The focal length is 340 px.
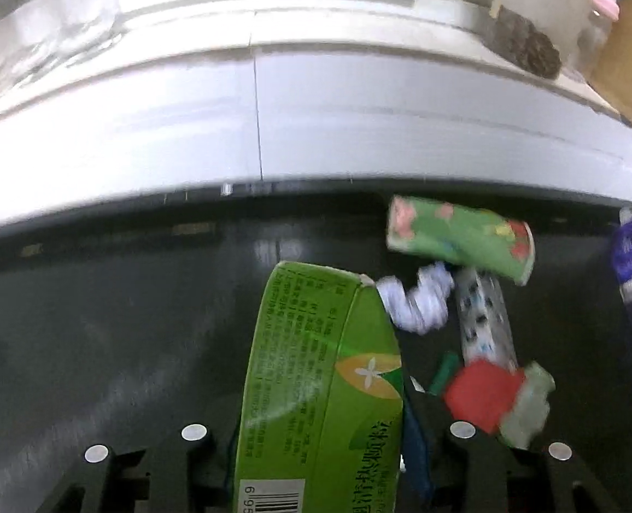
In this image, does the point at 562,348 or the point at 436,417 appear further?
the point at 562,348

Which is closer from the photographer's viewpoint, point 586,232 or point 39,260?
point 39,260

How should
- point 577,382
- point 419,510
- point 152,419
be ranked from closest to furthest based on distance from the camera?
point 419,510 → point 152,419 → point 577,382

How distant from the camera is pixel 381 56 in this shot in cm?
20.8

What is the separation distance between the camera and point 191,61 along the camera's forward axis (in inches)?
7.62

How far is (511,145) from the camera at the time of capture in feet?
0.932

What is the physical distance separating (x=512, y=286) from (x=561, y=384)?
115mm

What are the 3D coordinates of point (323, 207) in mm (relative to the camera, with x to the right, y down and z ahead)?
(7, -47, 319)

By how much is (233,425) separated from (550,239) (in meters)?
0.417

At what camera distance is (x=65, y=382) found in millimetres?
221

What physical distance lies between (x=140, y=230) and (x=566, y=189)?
50.3 cm

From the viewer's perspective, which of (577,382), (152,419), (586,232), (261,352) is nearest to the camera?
(261,352)

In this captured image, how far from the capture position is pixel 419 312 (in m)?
0.252

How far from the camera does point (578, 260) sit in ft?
1.089

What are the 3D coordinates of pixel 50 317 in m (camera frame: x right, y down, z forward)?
(-0.264, 0.053, 0.252)

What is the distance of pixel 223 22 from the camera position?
0.216 m

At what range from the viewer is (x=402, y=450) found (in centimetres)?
8.2

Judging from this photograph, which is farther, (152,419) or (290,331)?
(152,419)

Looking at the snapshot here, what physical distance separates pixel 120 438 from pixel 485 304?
0.324 meters

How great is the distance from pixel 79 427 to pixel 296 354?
0.256 meters

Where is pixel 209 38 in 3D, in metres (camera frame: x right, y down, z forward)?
(-0.077, -0.159, 0.198)

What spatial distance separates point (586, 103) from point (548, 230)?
176mm

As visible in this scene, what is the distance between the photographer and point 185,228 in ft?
1.028
